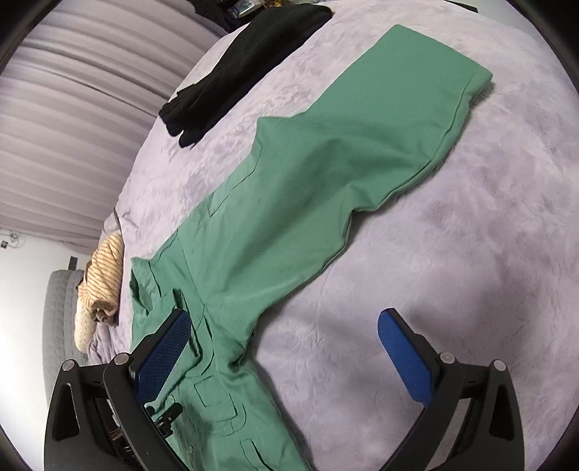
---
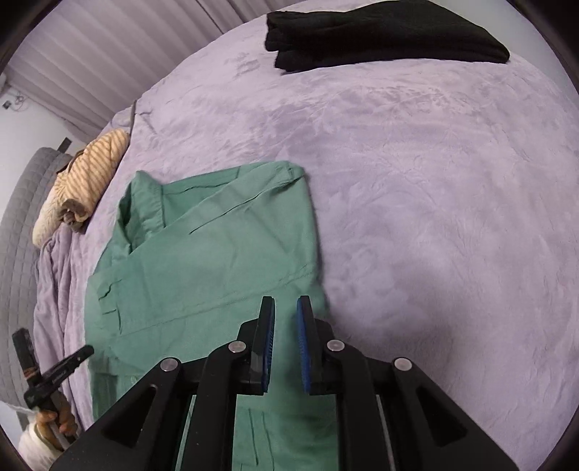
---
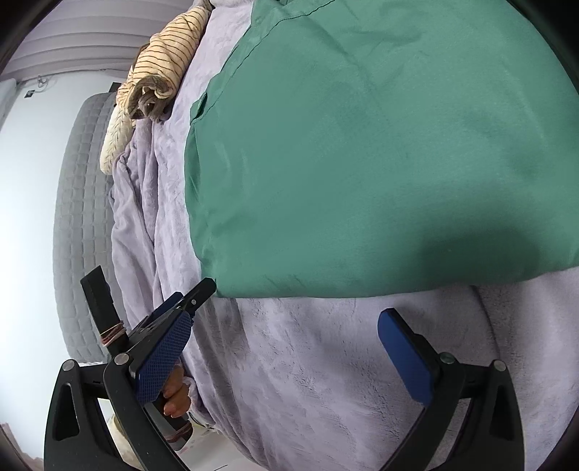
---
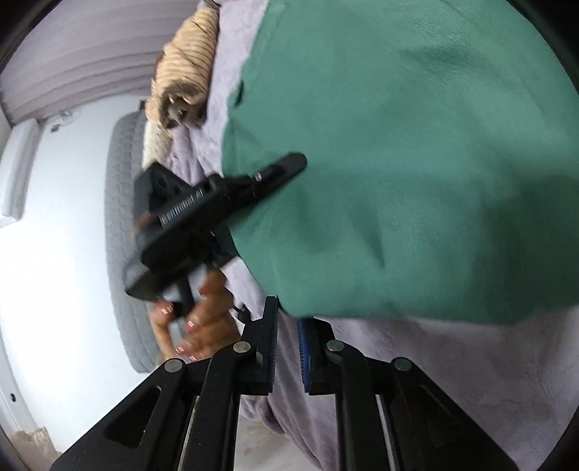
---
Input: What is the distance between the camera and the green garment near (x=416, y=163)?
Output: 0.071 m
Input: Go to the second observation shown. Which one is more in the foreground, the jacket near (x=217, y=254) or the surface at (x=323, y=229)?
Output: the surface at (x=323, y=229)
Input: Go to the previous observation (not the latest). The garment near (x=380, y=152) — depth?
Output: 0.106 m
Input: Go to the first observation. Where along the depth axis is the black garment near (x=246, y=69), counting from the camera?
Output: 0.295 m
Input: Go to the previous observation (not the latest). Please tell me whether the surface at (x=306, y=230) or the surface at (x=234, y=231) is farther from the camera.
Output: the surface at (x=234, y=231)
